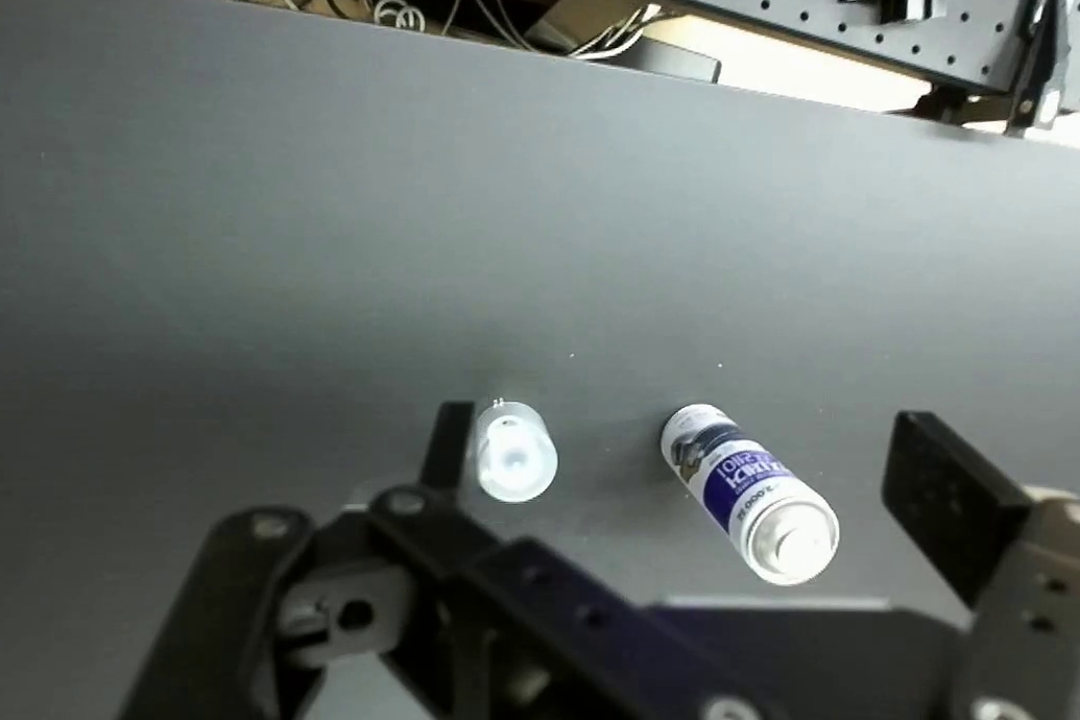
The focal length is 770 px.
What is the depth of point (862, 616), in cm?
9.6
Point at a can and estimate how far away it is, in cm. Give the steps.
Pixel: (772, 514)
Edges: (717, 523), (779, 461)
Apparent size = √((779 − 717)² + (523 − 461)²) = 88 px
Actual size ≈ 5.7 cm
Distance = focal length × actual size ÷ apparent size = 770 × 5.7 ÷ 88 = 49.9 cm
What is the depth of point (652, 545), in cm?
64.8
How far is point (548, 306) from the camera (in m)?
0.58
